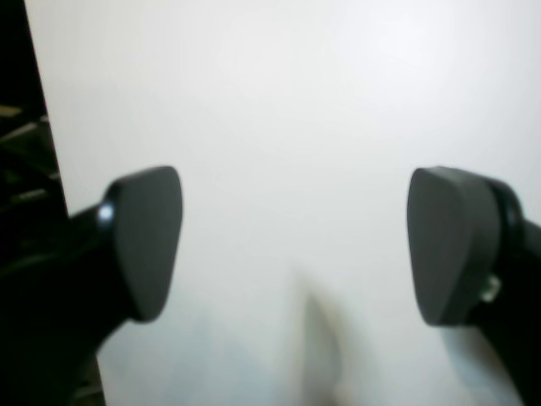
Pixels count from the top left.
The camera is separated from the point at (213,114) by 25.7 cm.
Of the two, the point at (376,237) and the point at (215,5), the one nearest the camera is the point at (376,237).
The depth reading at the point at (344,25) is 20.5 cm.
